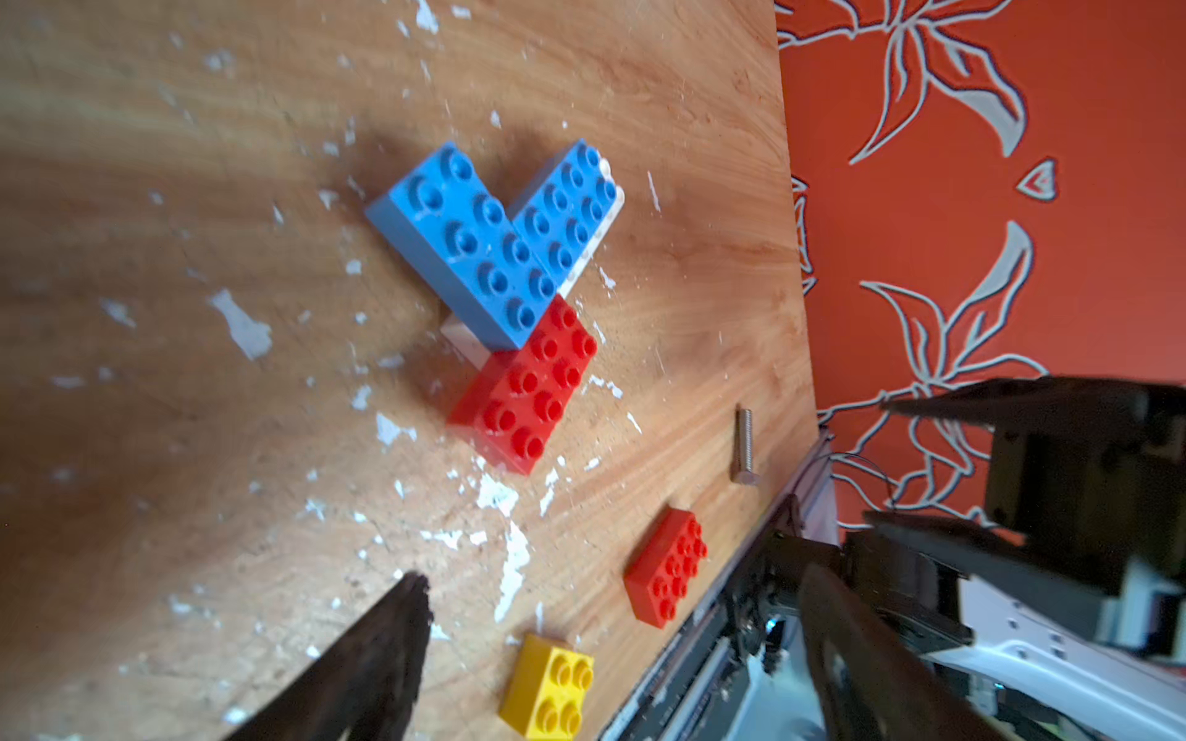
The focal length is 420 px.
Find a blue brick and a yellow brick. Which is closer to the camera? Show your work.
Blue brick: pixel (438, 217), depth ≈ 13.2 cm
Yellow brick: pixel (553, 672), depth ≈ 17.9 cm
Depths: 13.2 < 17.9
Closer: blue brick
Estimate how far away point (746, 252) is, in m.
0.432
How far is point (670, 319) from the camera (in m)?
0.310
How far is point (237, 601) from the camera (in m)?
0.119
